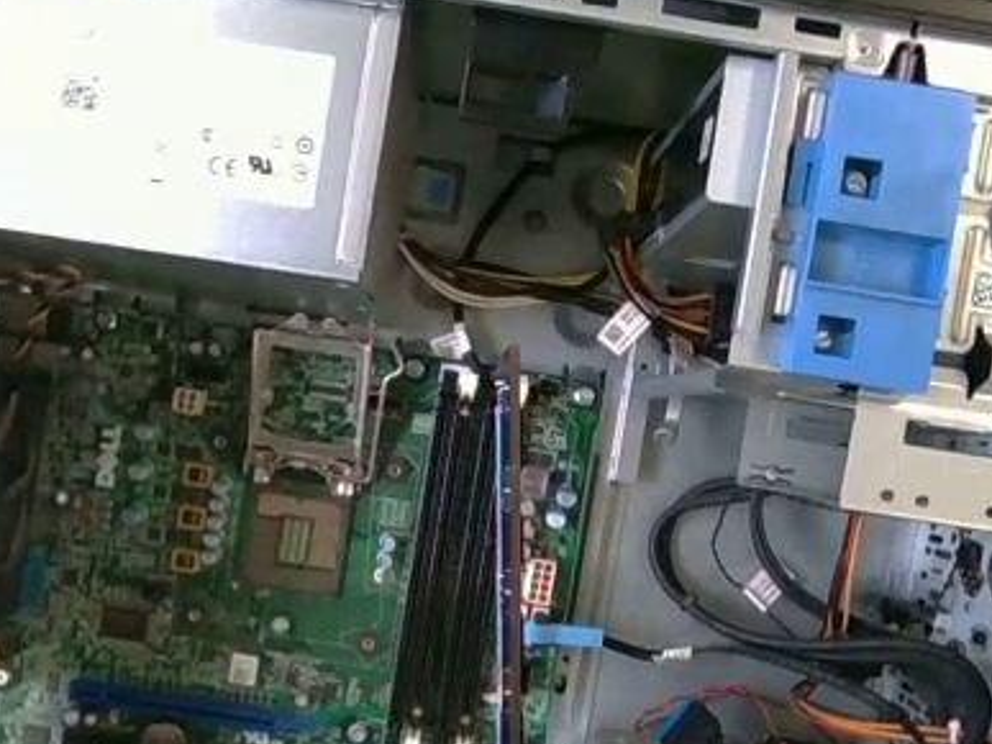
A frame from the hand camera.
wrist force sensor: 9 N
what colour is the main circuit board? green
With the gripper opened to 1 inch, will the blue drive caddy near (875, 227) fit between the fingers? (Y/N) N
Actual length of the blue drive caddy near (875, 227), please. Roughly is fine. ~3 inches
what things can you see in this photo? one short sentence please a green circuit board, memory slots, a metal power supply, a blue plastic bracket and lots of cables.
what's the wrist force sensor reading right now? 9 N
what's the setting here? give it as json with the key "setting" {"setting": "inside an open desktop computer case"}
